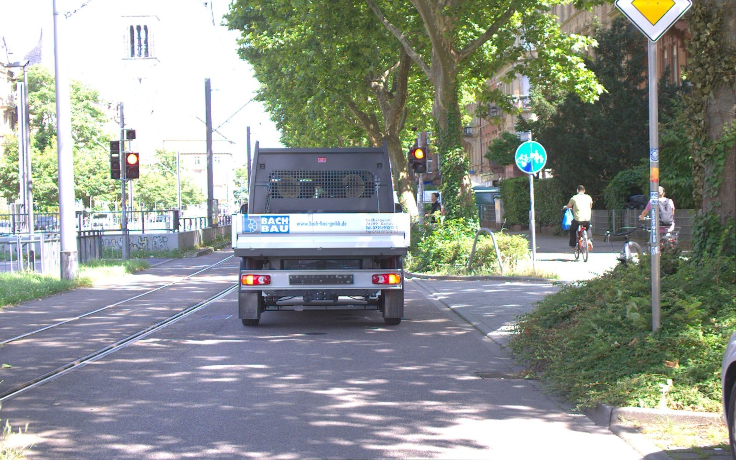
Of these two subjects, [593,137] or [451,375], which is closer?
[451,375]

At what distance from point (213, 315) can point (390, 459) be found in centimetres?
1061

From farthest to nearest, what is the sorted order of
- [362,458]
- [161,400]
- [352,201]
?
[352,201]
[161,400]
[362,458]

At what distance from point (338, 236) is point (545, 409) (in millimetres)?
5772

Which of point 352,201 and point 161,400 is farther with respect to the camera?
point 352,201

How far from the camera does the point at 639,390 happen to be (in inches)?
349

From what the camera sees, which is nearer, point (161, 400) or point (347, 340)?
point (161, 400)

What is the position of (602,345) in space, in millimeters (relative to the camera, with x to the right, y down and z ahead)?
(1783, 899, 9884)

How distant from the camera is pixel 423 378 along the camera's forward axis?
37.7 ft

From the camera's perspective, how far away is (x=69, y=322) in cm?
1762

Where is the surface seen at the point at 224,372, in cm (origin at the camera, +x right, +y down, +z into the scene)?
(-130, 134, 1211)

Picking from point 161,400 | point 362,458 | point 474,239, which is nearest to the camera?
point 362,458

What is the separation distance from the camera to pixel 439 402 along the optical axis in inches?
391

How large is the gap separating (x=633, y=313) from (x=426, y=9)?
27607 millimetres

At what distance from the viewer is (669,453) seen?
779 cm

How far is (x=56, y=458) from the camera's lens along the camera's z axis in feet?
25.7

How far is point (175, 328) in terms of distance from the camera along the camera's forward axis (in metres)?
16.3

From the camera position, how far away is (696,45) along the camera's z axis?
11.4 meters

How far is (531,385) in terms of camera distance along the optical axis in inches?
431

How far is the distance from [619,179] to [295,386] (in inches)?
1478

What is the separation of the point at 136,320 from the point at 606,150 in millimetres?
30280

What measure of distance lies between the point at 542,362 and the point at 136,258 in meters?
23.7

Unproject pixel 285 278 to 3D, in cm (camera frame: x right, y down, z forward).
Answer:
(-94, 62, 1545)
